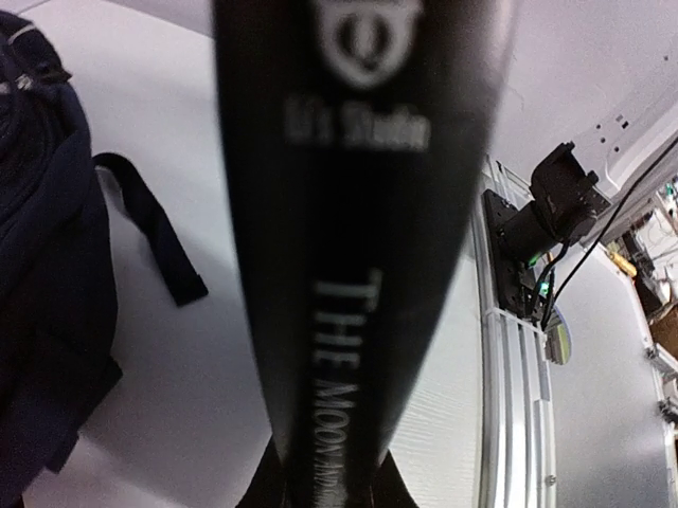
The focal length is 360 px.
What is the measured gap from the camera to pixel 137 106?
1.004 ft

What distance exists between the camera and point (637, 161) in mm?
256

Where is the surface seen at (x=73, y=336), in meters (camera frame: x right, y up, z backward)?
(-0.127, -0.044, -0.144)

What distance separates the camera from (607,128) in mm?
271

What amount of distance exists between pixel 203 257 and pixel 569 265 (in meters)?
0.535

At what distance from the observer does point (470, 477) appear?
237 millimetres

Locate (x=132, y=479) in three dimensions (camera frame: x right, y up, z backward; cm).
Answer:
(-10.9, -12.8, -15.0)

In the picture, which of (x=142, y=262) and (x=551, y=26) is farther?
(x=551, y=26)

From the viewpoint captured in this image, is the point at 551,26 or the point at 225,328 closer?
the point at 225,328

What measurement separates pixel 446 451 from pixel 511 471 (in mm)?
71

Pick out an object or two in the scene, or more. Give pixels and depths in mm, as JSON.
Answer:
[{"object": "black strap", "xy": [154, 239], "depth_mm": 239}]

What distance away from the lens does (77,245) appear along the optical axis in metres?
0.156

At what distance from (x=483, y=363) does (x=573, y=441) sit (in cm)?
15.3

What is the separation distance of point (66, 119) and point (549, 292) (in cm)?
50.0

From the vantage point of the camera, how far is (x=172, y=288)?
0.227 metres

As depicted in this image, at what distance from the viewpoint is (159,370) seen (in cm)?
19.4

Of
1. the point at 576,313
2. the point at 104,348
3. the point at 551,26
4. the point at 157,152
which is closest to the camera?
the point at 104,348

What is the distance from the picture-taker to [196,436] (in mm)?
182
